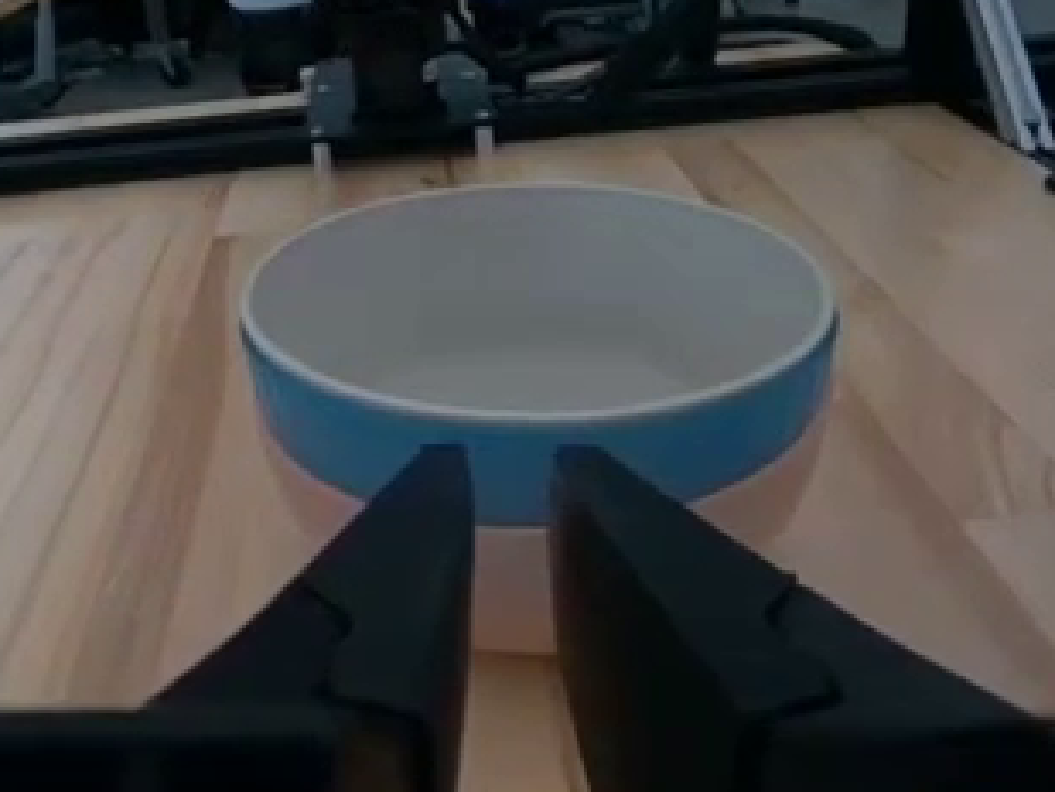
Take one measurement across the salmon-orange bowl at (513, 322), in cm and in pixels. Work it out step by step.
True size ≈ 14.7 cm
Opposite edges: (278, 472), (835, 338)
Size in pixels = √((835 - 278)² + (472 - 338)²) = 573 px
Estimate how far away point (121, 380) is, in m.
0.497
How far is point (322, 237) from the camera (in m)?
0.363
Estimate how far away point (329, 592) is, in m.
0.073
